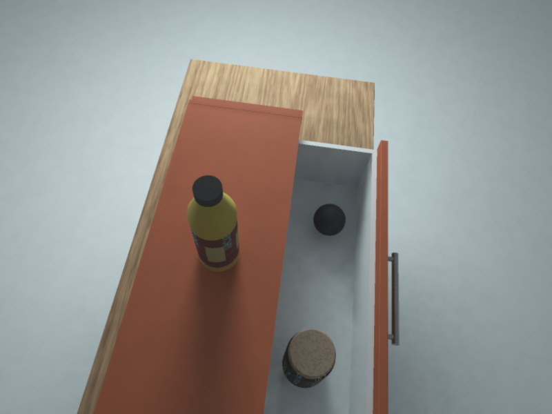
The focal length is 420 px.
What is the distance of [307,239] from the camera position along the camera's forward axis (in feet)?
2.475

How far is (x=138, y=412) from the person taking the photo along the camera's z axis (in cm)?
47.2

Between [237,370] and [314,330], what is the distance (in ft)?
0.412

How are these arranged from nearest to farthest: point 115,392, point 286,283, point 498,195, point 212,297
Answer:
point 115,392 < point 212,297 < point 286,283 < point 498,195

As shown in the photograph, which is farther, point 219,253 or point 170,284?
point 170,284

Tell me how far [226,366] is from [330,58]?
2031mm

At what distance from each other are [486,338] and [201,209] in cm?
150.6

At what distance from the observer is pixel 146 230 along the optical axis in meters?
0.942

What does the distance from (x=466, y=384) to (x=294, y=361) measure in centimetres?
121.7

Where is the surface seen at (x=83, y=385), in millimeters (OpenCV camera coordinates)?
(-652, 605, 1430)

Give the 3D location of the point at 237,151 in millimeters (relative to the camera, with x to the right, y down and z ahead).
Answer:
(-59, -86, 650)

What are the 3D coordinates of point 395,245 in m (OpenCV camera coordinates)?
(0.490, 0.158, 1.736)

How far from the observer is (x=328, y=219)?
716 millimetres

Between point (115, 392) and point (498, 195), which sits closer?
point (115, 392)

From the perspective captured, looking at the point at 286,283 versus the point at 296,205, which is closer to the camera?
the point at 286,283

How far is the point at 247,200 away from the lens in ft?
1.998

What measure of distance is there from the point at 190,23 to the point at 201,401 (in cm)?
224.7

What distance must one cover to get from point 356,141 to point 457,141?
1147 mm

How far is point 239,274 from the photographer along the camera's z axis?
555 mm

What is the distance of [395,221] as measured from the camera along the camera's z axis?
5.874 ft

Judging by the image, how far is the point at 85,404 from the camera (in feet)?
2.526

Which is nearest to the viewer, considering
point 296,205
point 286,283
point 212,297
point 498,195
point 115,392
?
point 115,392

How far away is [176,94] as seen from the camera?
6.791ft
